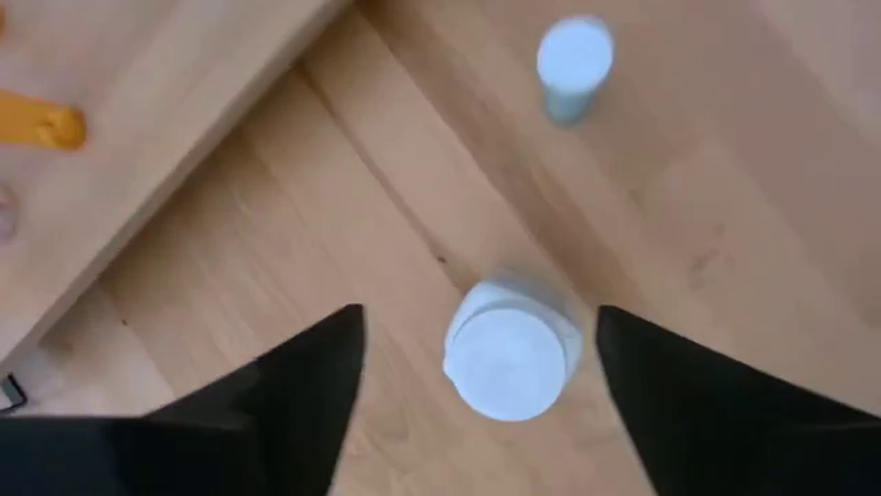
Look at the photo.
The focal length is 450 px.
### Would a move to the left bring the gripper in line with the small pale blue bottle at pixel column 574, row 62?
nope

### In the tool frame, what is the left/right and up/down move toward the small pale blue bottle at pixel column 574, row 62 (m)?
Move 0.037 m to the right and 0.065 m up.

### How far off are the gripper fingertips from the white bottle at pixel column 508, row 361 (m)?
The gap is 0.046 m.

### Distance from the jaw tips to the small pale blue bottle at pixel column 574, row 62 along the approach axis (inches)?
Roughly 3.0 in.

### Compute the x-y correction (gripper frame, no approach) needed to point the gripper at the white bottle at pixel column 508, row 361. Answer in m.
To center the white bottle at pixel column 508, row 361 on the tool axis, the gripper moves 0.012 m to the right and 0.031 m down.

